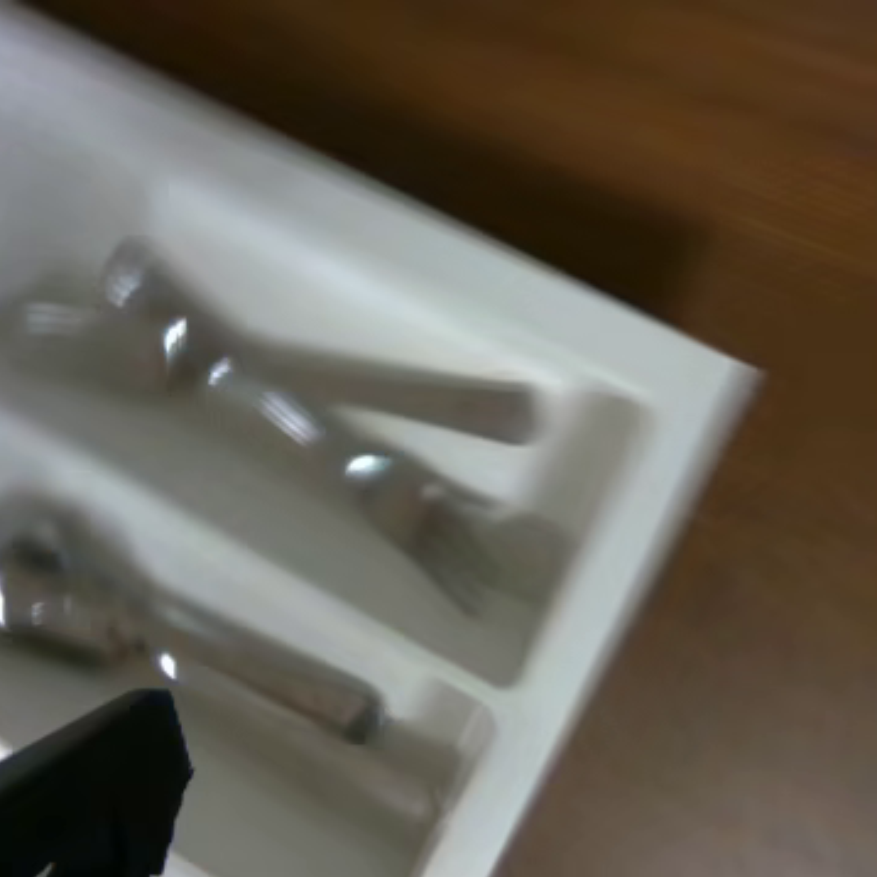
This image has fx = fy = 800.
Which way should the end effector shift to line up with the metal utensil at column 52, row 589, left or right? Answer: left
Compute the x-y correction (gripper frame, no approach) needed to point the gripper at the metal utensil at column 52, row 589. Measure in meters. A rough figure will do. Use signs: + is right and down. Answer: (-0.19, 0.11)
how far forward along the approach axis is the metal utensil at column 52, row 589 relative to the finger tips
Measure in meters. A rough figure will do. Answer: 0.18
